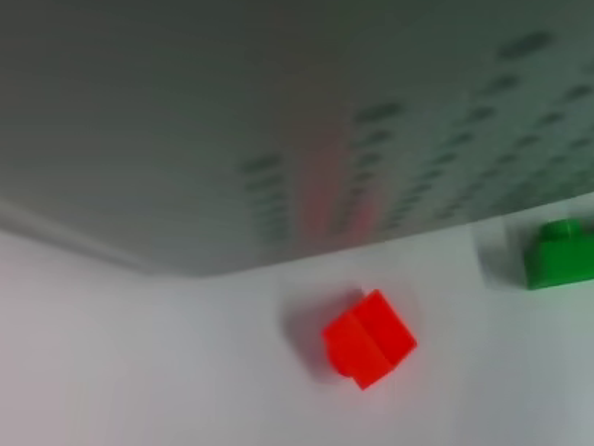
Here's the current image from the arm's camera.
[request] Which way should the green block at (x=565, y=253) slide to reach the farther side edge of the photo, right or left?
[reply] left
[request] In a copy of this image mirrored left-to-right, is the small red block at (x=368, y=340) to the left or right of the green block at (x=565, y=253)?
[reply] right
